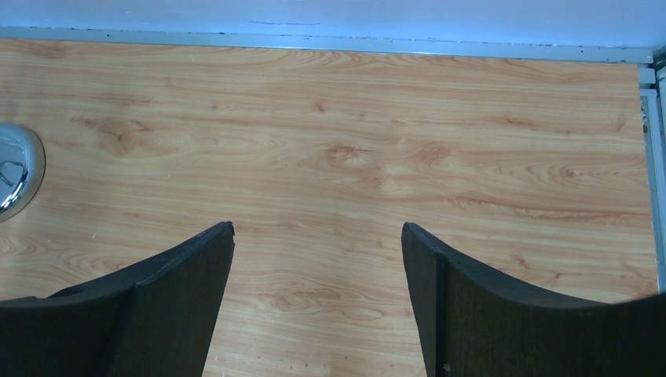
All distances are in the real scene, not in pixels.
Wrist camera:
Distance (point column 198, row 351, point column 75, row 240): 17.5 inches
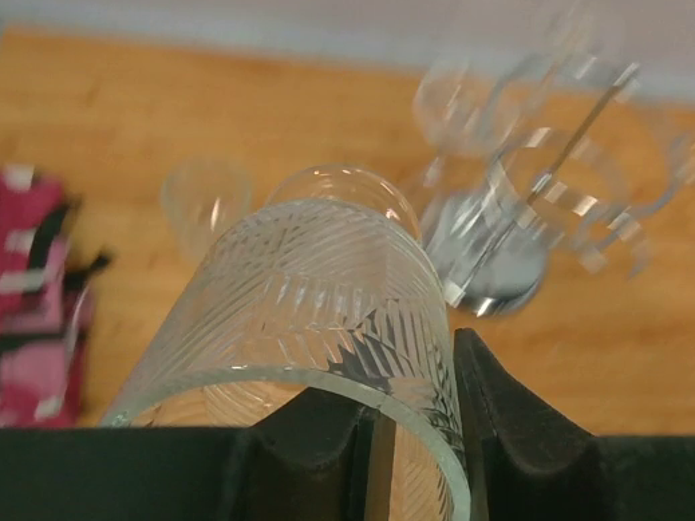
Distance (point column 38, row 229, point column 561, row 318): 20.0 inches
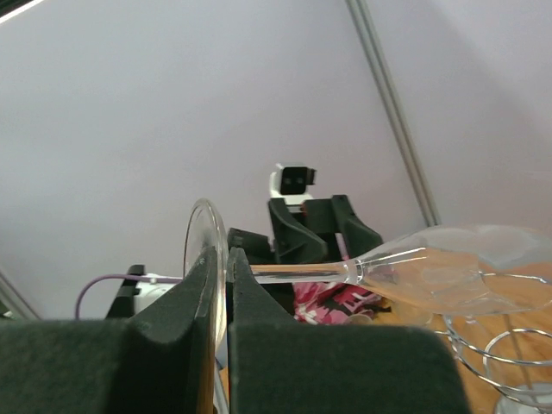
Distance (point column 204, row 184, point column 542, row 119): 25.9 inches
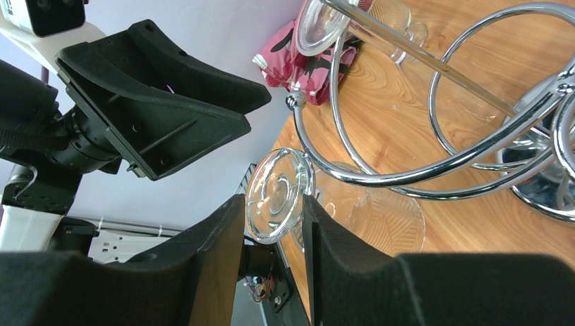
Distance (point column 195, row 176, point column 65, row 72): 26.3 inches
